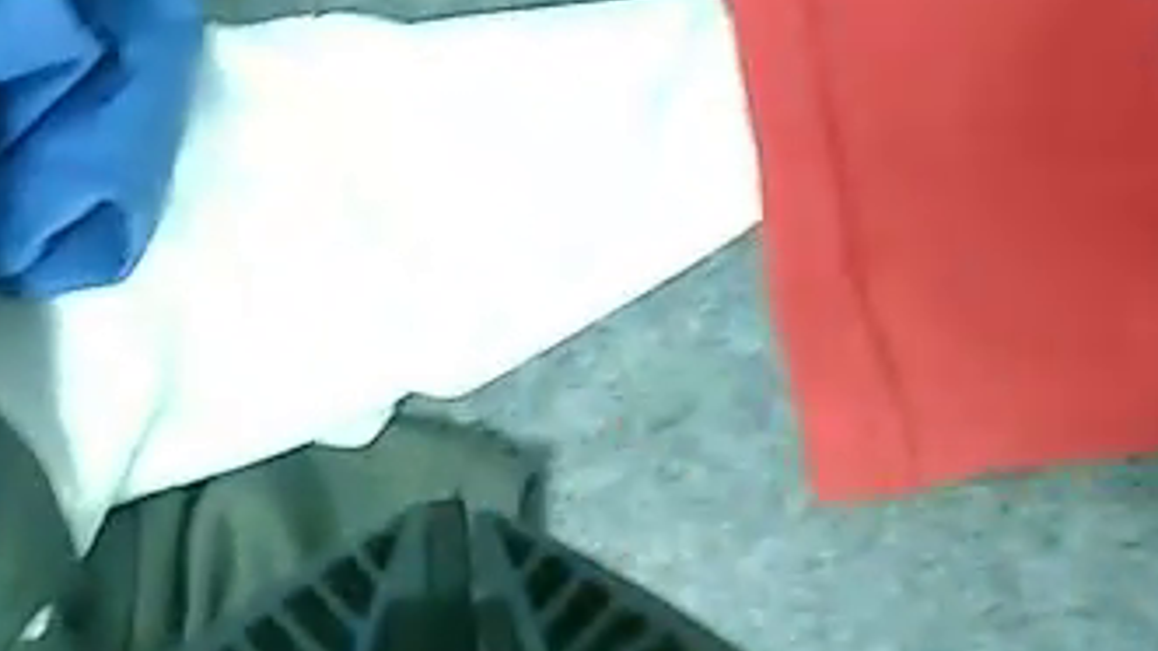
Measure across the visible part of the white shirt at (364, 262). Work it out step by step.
Actual size ~ 7.6 cm
Edge pixels: (258, 27), (424, 394)
Size in the image = sqrt((424 - 258)**2 + (394 - 27)**2) = 403 px
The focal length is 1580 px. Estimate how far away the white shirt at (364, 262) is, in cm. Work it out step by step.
Depth = focal length * actual size / size in the image = 1580 * 7.6 / 403 = 29.8 cm
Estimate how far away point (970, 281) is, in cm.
28.1
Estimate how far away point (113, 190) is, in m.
0.26
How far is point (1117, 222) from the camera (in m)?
0.28
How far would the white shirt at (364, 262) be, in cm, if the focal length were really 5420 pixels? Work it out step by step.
Depth = focal length * actual size / size in the image = 5420 * 7.6 / 403 = 102.2 cm
